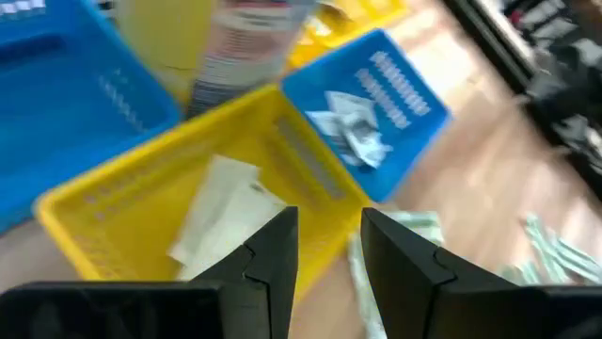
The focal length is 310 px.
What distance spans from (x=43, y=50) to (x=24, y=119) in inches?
1.93

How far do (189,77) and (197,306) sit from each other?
159 millimetres

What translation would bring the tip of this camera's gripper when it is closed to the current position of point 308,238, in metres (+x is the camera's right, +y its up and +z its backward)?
(-0.006, -0.031, -0.122)

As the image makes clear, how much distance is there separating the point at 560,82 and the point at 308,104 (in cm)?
49.0

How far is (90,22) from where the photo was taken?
17.5 centimetres

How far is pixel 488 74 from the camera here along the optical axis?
49.2 centimetres

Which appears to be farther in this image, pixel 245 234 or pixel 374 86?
pixel 374 86

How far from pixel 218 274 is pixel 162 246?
0.506 ft

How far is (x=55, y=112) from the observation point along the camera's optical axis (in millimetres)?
191

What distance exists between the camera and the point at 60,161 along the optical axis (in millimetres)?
184

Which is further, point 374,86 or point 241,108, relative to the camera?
point 374,86

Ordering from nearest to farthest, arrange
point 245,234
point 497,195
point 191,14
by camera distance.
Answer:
point 191,14
point 245,234
point 497,195

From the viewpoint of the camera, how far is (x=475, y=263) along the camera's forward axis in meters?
0.33

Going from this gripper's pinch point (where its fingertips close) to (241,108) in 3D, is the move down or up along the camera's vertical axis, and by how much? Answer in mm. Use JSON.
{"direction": "up", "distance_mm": 60}

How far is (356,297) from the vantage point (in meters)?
0.25

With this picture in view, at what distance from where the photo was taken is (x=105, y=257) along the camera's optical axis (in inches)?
6.69

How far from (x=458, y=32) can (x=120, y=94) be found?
1.675ft

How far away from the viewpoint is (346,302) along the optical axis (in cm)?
24.2

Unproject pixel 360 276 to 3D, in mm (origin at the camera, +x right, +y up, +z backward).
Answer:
(48, -86, -252)

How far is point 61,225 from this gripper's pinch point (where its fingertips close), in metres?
0.12

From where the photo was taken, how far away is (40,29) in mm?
186

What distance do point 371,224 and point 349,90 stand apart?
25.3 cm

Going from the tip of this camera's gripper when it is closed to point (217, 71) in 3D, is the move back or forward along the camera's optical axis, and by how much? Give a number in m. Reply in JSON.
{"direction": "forward", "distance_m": 0.055}

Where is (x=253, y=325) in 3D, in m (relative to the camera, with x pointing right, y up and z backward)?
(-0.008, -0.025, -0.049)

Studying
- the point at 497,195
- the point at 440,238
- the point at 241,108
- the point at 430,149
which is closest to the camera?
the point at 241,108

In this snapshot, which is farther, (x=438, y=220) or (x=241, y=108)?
(x=438, y=220)

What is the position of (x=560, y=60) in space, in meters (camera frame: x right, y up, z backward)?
(0.474, 0.206, -0.555)
